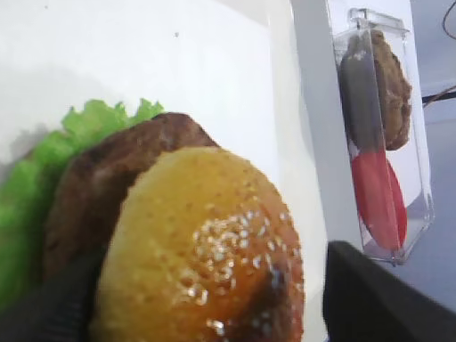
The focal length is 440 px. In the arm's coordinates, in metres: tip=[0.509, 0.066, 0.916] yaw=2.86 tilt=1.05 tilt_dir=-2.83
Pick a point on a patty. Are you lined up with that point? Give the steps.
Patty: pixel (100, 187)
Spot straight below the gripper: (219, 290)
Gap right in the picture: about -0.019 m
Gap up in the picture: about 0.029 m
Picture right, in the arm's axes = (cos(yaw), sin(yaw)) = (cos(2.86), sin(2.86)) = (-0.961, 0.278)
Picture up, in the arm's axes = (-sin(yaw), cos(yaw)) = (-0.278, -0.961)
Move = gap right * picture right + gap up * picture up = -0.019 * (-0.961, 0.278) + 0.029 * (-0.278, -0.961) = (0.010, -0.033) m
New position = tip + move = (0.509, 0.066) + (0.010, -0.033) = (0.519, 0.033) m
Distance to move = sqrt(0.010^2 + (-0.033)^2) = 0.034 m
Lined up (within 0.02 m)? 0.034 >= 0.02, so no
